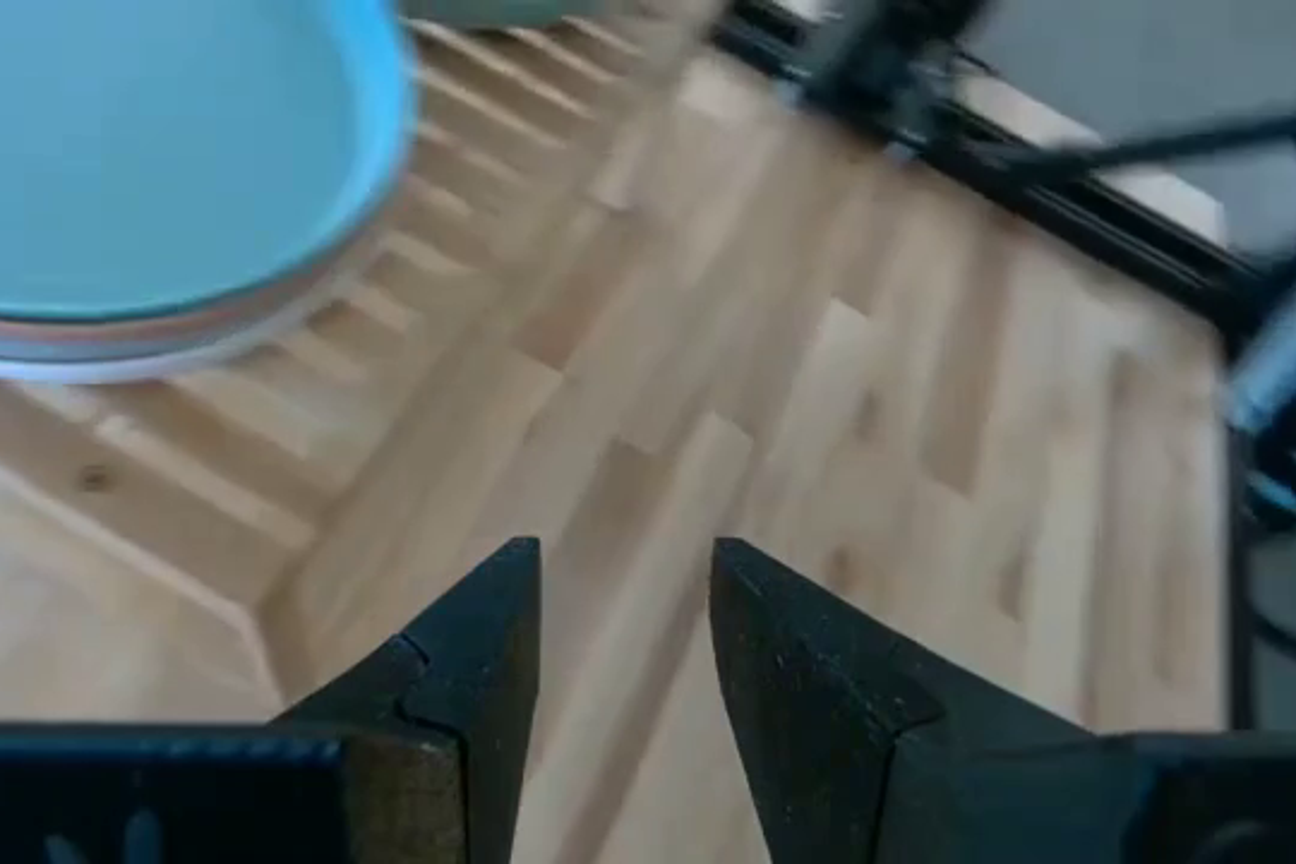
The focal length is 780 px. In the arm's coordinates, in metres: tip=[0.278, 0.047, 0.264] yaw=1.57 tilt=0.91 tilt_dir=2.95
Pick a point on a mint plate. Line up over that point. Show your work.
Mint plate: at (58, 147)
Where the gripper would land: (444, 799)
Error right in the picture ≈ -0.146 m
Error up in the picture ≈ 0.154 m
Picture right, in the arm's axes = (cos(yaw), sin(yaw)) = (cos(1.57), sin(1.57)) = (0.001, 1.000)
Picture up, in the arm's axes = (-sin(yaw), cos(yaw)) = (-1.000, 0.001)
Move = error right × picture right + error up × picture up = -0.146 × (0.001, 1.000) + 0.154 × (-1.000, 0.001) = (-0.154, -0.146) m
Target = tip + move = (0.278, 0.047) + (-0.154, -0.146) = (0.124, -0.099) m
Length of the move = √((-0.154)² + (-0.146)²) = 0.212 m
Lined up before moving (within 0.02 m)? 0.212 ≥ 0.02, so no
